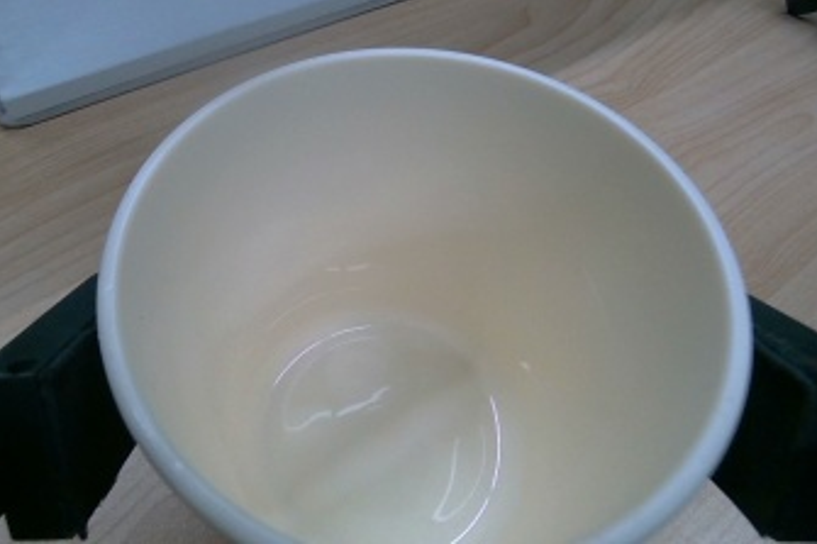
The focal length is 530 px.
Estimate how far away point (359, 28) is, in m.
0.264
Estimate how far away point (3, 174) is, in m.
0.197
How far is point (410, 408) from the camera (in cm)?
12.0
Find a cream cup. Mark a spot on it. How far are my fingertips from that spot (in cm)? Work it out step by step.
Where the fingertips would meet: pixel (386, 286), depth ≈ 11.4 cm
Cream cup: pixel (423, 289), depth ≈ 12.5 cm
Ahead = object depth − fingertip depth = 12.5 − 11.4 = 1.1 cm
Right of the fingertips ≈ 1.0 cm
Down from the fingertips ≈ 0.1 cm
Straight-line distance = √(ahead² + right² + down²) = √(1.1² + 1.0² + 0.1²) = 1.5 cm
